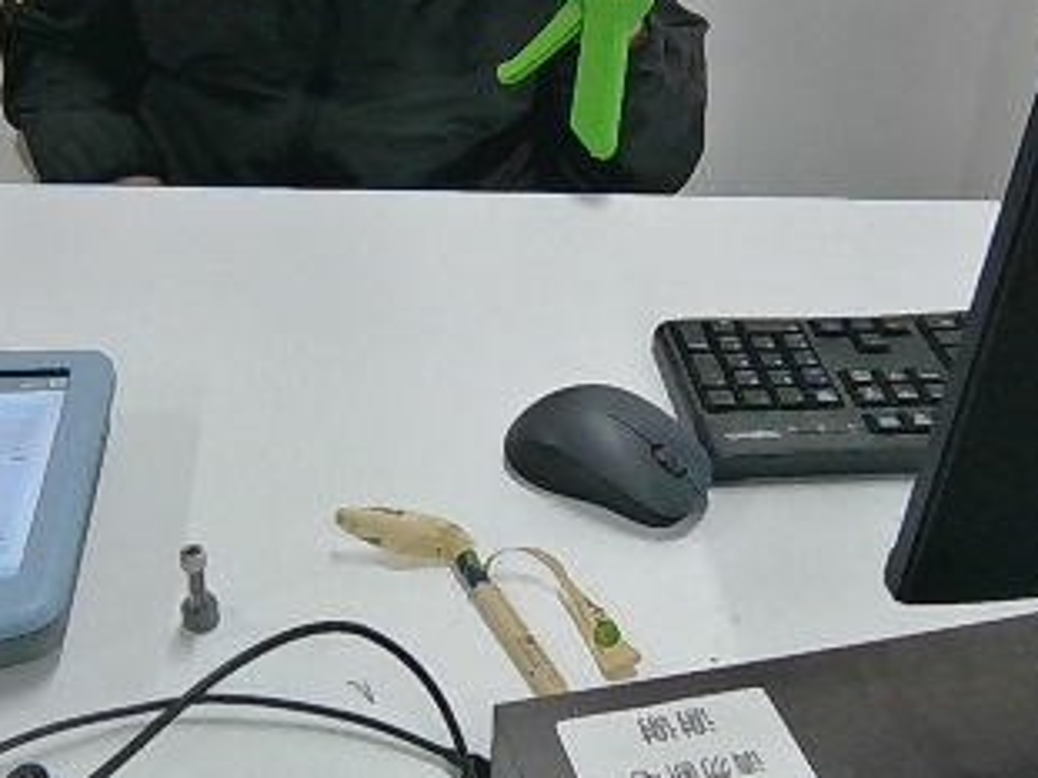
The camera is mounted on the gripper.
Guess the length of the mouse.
102 millimeters
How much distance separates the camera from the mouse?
754 millimeters
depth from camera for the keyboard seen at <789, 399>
815 millimeters
